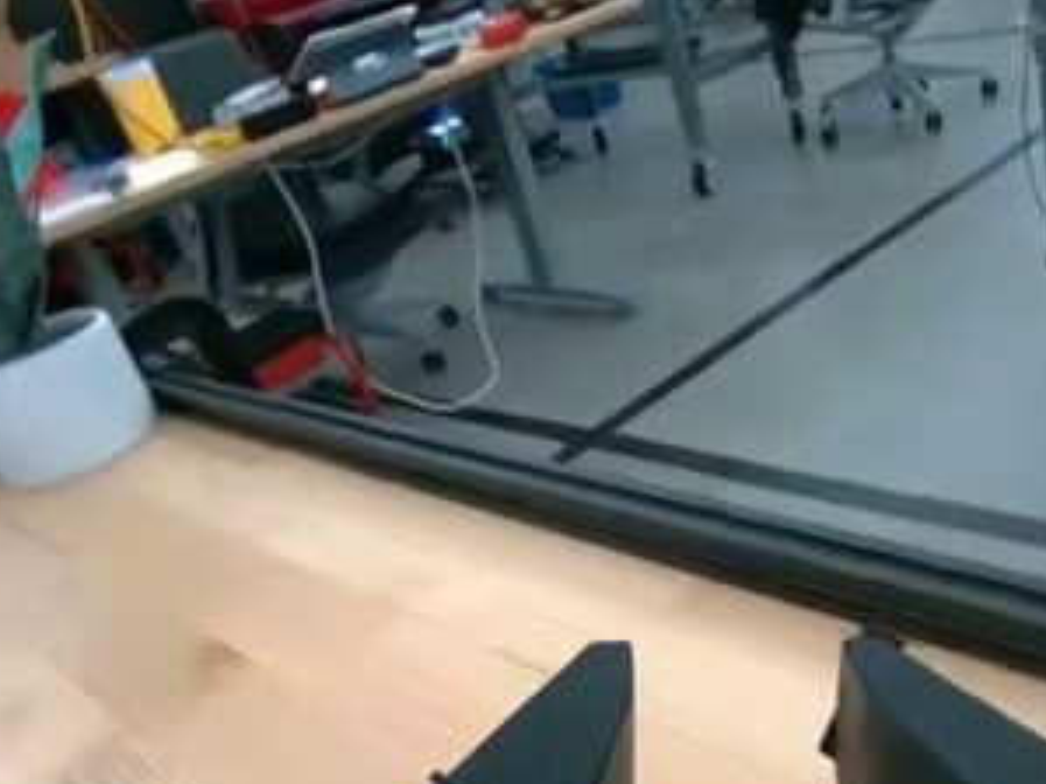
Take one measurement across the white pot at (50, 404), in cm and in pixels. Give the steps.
Real span: about 7.3 cm
Edge pixels: (30, 354), (88, 470)
Span in the image = sqrt((88 - 30)^2 + (470 - 354)^2) = 130 px
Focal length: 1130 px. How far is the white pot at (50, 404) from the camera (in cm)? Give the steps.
Distance = focal length * real span / span in the image = 1130 * 7.3 / 130 = 63.5 cm
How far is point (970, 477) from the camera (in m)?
1.956
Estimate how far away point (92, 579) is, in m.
0.535
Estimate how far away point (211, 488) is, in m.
0.594
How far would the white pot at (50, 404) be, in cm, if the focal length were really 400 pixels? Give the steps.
Distance = focal length * real span / span in the image = 400 * 7.3 / 130 = 22.5 cm
